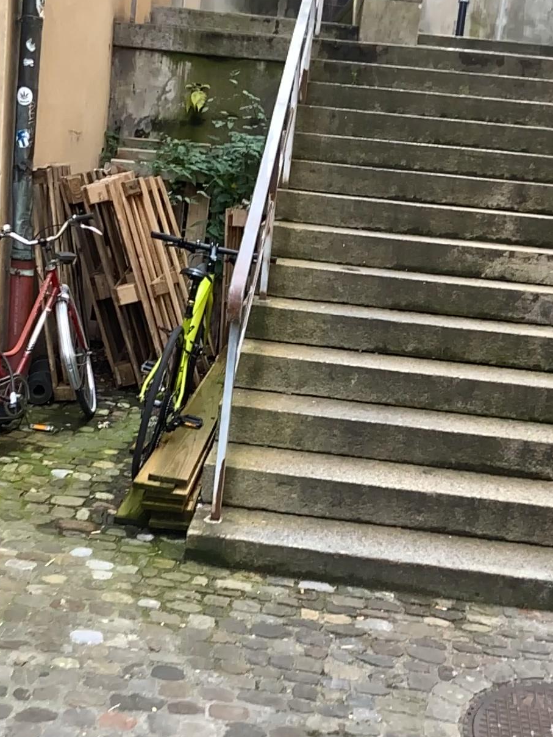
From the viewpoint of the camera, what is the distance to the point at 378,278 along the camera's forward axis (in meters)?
4.91

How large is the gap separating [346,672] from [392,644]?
0.25 m

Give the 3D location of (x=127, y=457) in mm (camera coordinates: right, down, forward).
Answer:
(-592, 352, 3828)

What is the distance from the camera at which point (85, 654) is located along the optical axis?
282 centimetres

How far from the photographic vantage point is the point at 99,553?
3.47 m

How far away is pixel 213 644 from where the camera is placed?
298 centimetres

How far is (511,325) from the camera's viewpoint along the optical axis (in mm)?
4756

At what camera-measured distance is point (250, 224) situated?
184 inches

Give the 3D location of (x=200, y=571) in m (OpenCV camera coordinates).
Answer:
(-0.27, 0.72, 3.44)

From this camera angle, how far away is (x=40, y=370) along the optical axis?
4.70m

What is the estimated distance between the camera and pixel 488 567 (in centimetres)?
353

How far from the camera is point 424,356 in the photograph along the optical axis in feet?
15.0

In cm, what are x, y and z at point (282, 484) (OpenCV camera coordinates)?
(2, 46, 386)

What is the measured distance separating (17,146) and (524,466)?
2824 millimetres

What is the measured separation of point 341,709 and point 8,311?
281cm

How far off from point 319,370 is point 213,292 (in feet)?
2.49
